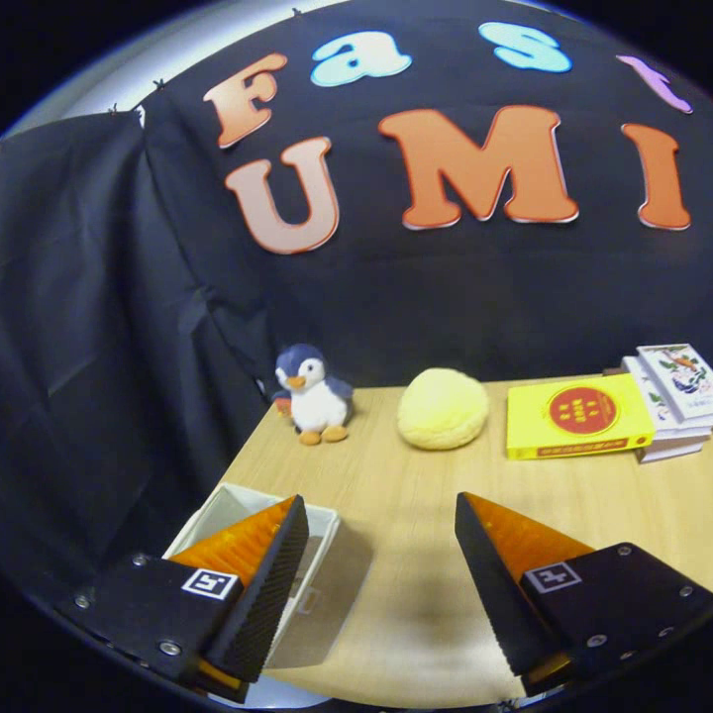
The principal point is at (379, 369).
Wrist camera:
Relative to the camera, where is the plush penguin? Axes are x right, y down, z forward; units are meters.
=> (-0.133, 0.058, 0.644)
Report the vector from the camera to the red disc as three numbers in meters, with axes x right, y down, z forward.
=> (0.338, 0.095, 0.483)
Using the camera axes x right, y down, z forward, what are the x, y, z coordinates of the round yellow plush in meters?
=> (0.106, 0.073, 0.538)
